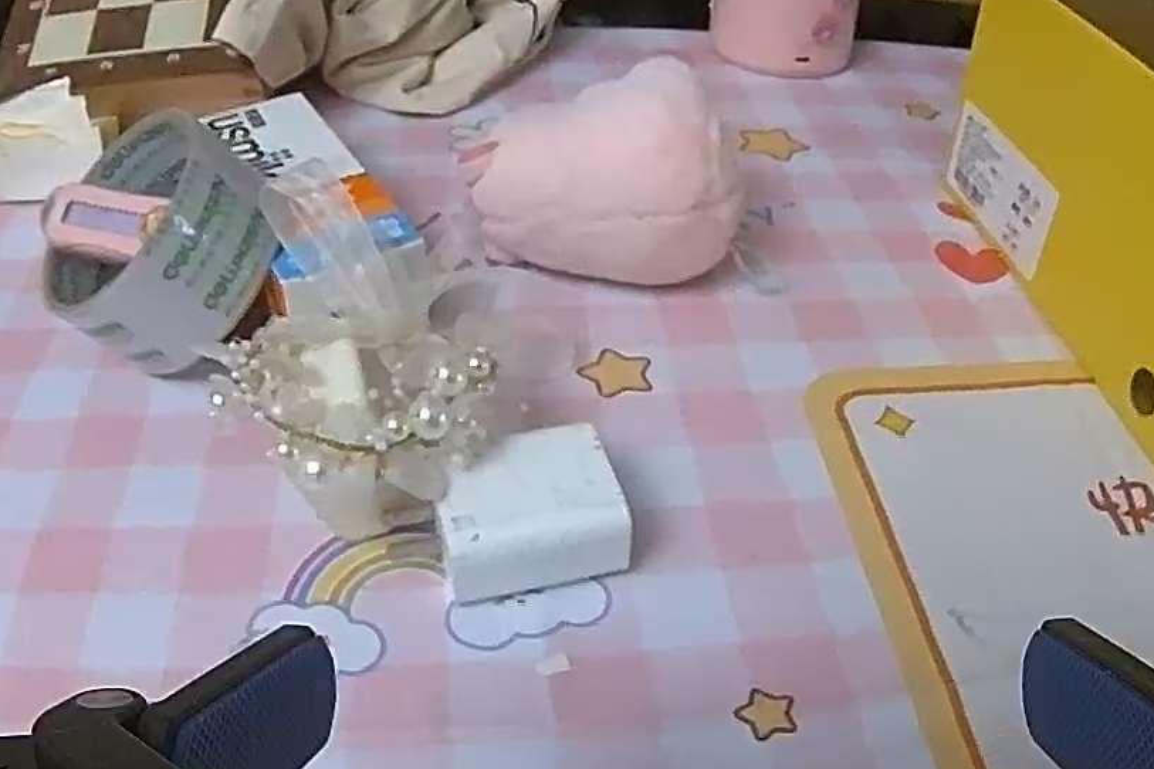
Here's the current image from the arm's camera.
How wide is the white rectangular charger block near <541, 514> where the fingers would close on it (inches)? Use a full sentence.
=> Side to side, the width of the white rectangular charger block near <541, 514> is about 2.0 in.
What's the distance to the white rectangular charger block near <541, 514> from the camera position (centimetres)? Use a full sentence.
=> In camera coordinates, the white rectangular charger block near <541, 514> has a depth of 28.4 cm.
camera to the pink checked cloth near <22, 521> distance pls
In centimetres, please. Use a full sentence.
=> From where the picture was taken, the pink checked cloth near <22, 521> is about 29.0 cm away.
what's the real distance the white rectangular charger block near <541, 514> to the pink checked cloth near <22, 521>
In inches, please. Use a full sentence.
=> Going straight from the white rectangular charger block near <541, 514> to the pink checked cloth near <22, 521> covers 6.8 in.
